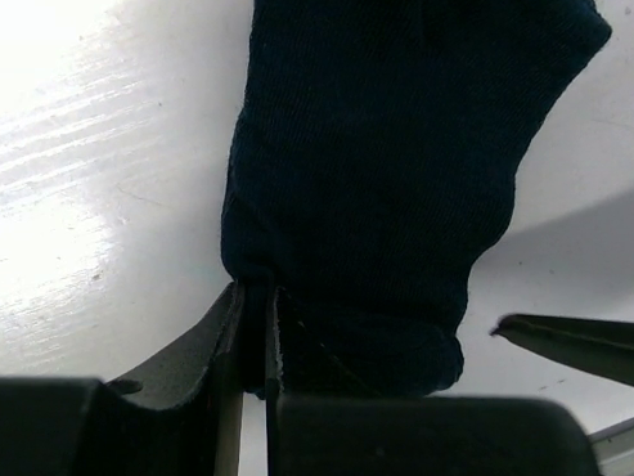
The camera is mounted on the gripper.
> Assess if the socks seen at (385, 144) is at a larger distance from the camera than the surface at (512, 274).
No.
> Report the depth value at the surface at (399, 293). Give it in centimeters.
About 15.9 cm.
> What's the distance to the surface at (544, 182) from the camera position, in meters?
About 0.166 m.
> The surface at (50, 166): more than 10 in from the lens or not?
No.
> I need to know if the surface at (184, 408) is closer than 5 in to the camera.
Yes.
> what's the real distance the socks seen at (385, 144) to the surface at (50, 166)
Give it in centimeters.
About 9.1 cm.
